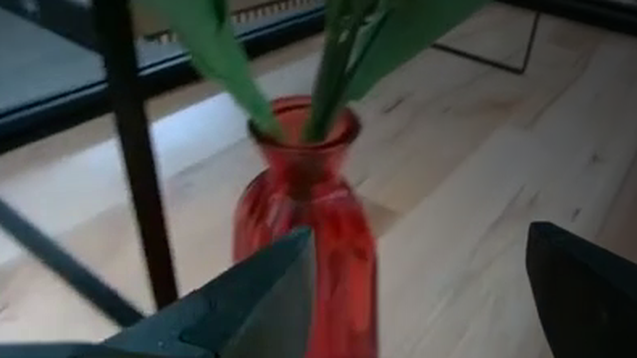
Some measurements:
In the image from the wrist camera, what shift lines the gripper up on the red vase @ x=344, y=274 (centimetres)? left: 2.3, then down: 4.8
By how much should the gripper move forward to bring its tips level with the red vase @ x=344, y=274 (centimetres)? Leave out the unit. 6.5
